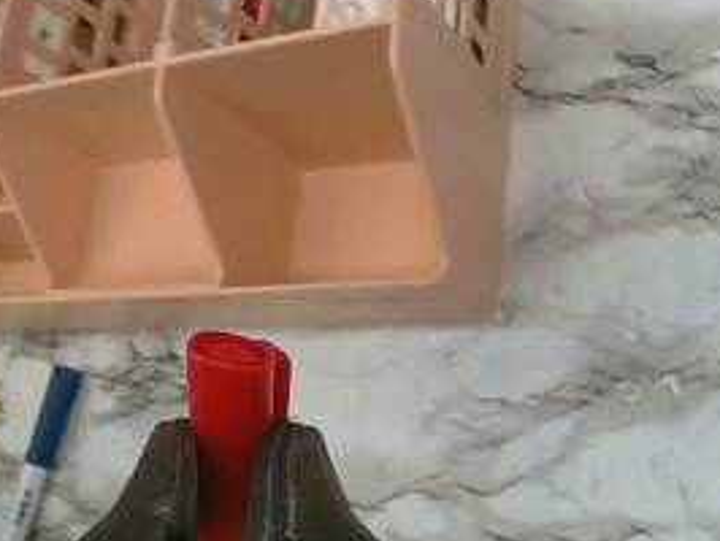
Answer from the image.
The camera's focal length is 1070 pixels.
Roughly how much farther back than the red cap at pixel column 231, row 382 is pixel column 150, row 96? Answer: approximately 22.2 centimeters
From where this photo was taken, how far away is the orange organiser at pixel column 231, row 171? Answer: approximately 36.5 centimeters
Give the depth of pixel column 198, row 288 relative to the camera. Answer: approximately 36.2 centimeters
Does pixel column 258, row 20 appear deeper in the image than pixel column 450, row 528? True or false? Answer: true
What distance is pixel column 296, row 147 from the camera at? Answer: approximately 38.7 centimeters
